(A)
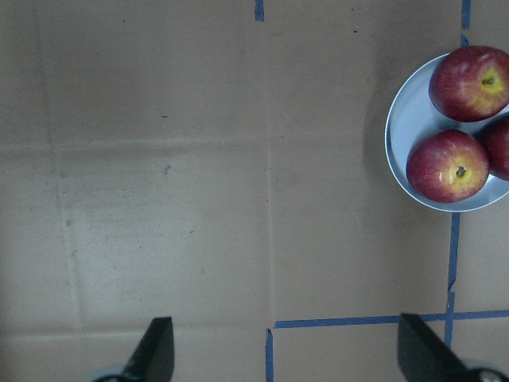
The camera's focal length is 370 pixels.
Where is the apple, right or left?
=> right
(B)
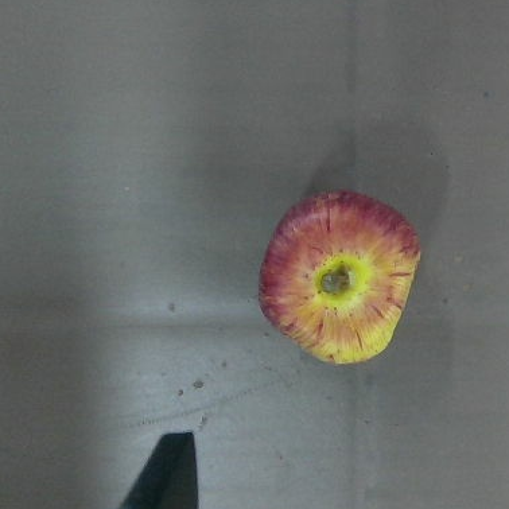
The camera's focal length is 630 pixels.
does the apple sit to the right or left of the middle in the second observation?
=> right
